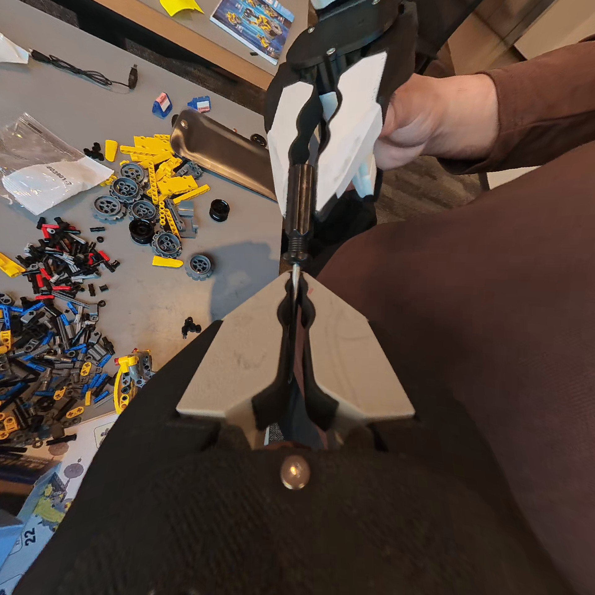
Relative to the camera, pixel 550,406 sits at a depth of 5 inches.
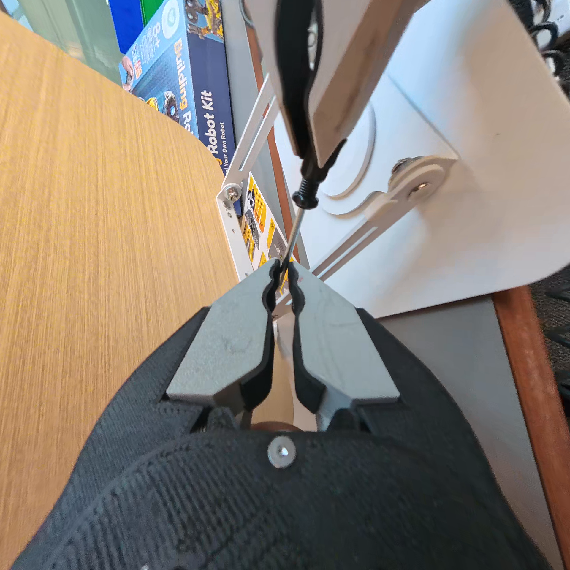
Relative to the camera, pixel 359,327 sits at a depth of 3 inches.
